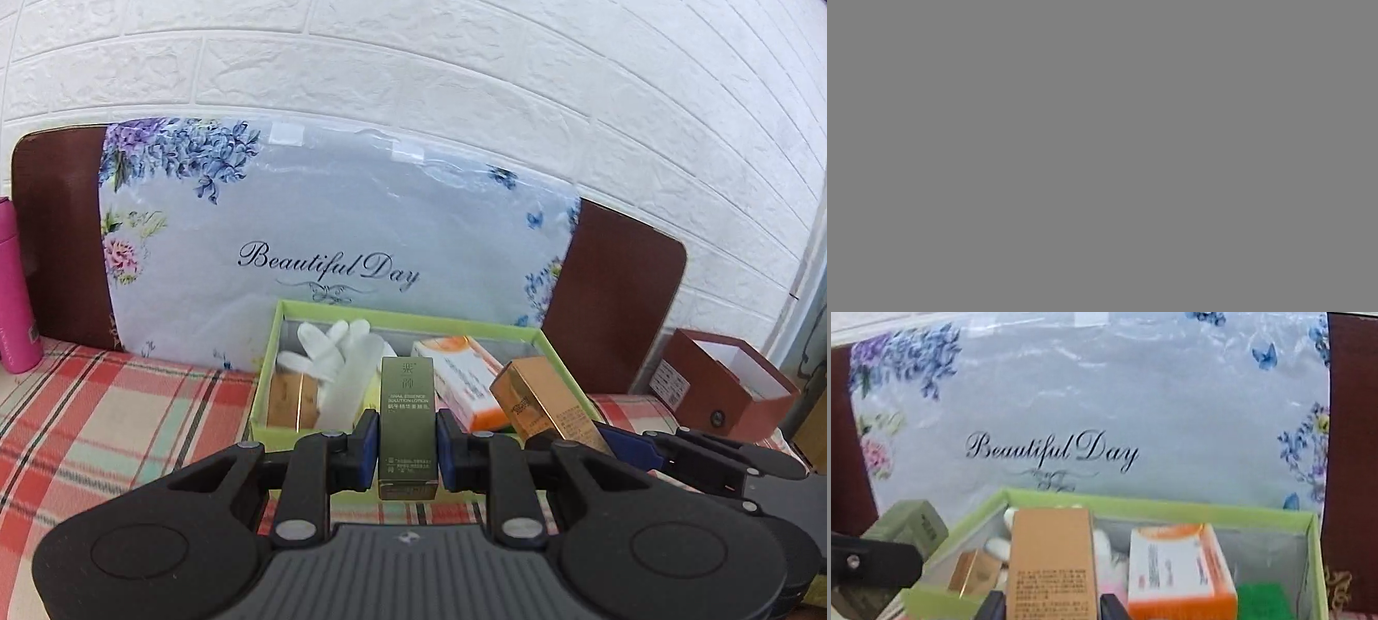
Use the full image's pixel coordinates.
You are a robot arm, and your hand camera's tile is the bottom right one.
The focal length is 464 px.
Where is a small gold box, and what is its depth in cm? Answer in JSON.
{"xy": [974, 573], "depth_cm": 34.6}
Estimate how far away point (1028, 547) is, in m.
0.149
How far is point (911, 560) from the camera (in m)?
0.153
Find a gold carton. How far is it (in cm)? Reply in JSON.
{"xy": [1052, 610], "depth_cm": 12.8}
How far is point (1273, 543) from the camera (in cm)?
33.2
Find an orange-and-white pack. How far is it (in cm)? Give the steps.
Pixel: (1177, 566)
Edges: (1127, 575), (1231, 575)
Apparent size = 1231 - 1127 = 104 px
Real size ≈ 6.7 cm
Depth = focal length × real size / apparent size = 464 × 6.7 / 104 = 29.9 cm
